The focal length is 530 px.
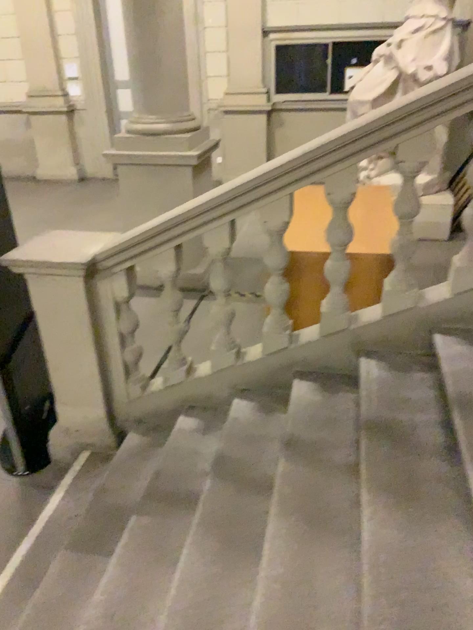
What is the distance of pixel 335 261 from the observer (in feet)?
7.64

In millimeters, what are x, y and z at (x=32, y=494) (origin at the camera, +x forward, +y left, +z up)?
(2842, 1101, -1011)

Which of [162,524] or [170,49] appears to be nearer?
[162,524]

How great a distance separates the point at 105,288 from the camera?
2.60 meters

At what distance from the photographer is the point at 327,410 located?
227cm

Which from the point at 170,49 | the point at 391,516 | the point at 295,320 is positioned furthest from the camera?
the point at 170,49

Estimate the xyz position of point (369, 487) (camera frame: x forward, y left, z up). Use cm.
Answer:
(166, -42, -57)

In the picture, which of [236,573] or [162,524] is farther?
[162,524]

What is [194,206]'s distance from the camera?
7.56 ft

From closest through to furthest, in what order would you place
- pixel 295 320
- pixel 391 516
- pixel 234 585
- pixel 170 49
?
pixel 391 516
pixel 234 585
pixel 295 320
pixel 170 49

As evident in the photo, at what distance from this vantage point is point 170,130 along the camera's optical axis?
15.5 feet

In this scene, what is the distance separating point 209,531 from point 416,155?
162 cm

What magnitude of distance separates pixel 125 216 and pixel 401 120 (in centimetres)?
329

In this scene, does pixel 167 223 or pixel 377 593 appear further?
pixel 167 223

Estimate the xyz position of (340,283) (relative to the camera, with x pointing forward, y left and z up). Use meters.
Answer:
(2.39, -0.48, 0.11)

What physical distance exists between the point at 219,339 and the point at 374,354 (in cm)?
78

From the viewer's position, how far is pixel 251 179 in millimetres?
2203

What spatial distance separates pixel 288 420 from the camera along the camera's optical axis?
7.86 ft

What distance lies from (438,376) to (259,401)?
2.84 ft

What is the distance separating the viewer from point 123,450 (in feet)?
8.89

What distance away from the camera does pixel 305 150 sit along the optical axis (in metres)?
2.10

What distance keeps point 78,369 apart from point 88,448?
1.60ft

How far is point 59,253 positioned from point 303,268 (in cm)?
117
